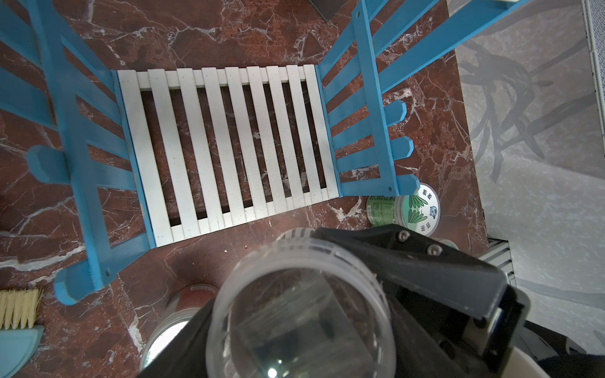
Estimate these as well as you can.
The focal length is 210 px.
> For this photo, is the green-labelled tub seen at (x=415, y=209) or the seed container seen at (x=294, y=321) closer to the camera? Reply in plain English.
Looks like the seed container.
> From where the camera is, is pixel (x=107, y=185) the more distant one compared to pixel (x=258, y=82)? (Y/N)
N
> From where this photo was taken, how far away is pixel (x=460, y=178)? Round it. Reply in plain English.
Depth: 50 cm.
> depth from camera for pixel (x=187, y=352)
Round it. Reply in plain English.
Close to 6 cm.
